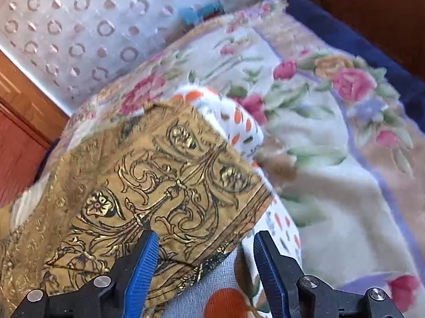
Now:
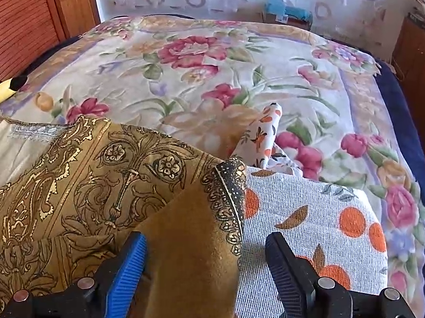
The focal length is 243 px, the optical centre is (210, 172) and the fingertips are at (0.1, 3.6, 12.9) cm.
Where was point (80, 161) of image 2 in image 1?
[60, 176]
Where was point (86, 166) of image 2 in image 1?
[66, 176]
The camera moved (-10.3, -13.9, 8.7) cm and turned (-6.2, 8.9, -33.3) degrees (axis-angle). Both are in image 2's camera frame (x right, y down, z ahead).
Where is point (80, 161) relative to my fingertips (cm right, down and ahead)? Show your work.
In image 1: (60, 176)
Lens distortion: too large to triangulate
Estimated depth ≈ 14.0 cm
Right of the camera ≈ -8.4 cm
Down from the camera ≈ -0.7 cm
From the fingertips = (right, down, depth) − fingertips = (-8.4, -0.7, 14.0) − (0.1, 3.6, 12.9) = (-8.5, -4.3, 1.1) cm
Between the fingers? no
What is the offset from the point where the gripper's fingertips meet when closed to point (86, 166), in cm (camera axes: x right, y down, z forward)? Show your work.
In image 1: (66, 176)
Lens distortion: too large to triangulate
Estimated depth ≈ 13.8 cm
Right of the camera ≈ -7.8 cm
Down from the camera ≈ -0.4 cm
From the fingertips = (right, down, depth) − fingertips = (-7.8, -0.4, 13.8) − (0.1, 3.6, 12.9) = (-7.9, -4.0, 0.9) cm
Between the fingers? no
